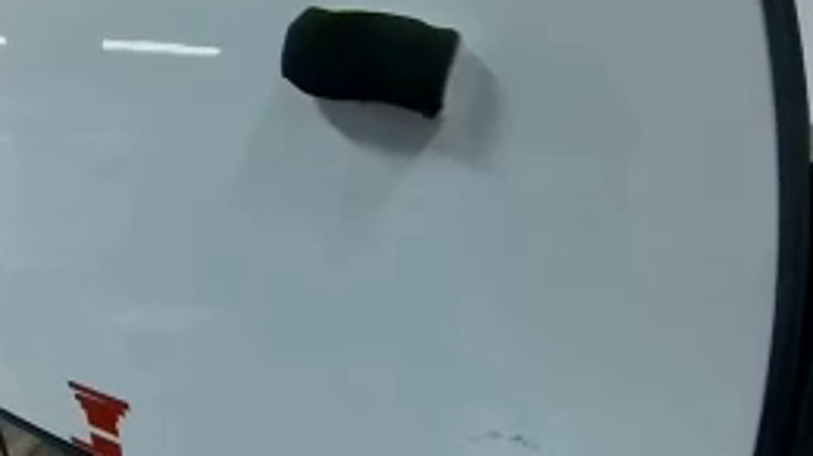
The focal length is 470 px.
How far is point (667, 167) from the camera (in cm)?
24.3
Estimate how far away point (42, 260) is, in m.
0.548
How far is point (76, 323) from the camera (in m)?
0.526
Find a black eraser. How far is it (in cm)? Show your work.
Position in the image: (370, 60)
Opposite edges: (360, 100), (376, 14)
Span in the image = sqrt((376 - 360)^2 + (100 - 14)^2) = 87 px
Actual span: about 5.4 cm
Depth = focal length * actual span / span in the image = 470 * 5.4 / 87 = 29.2 cm
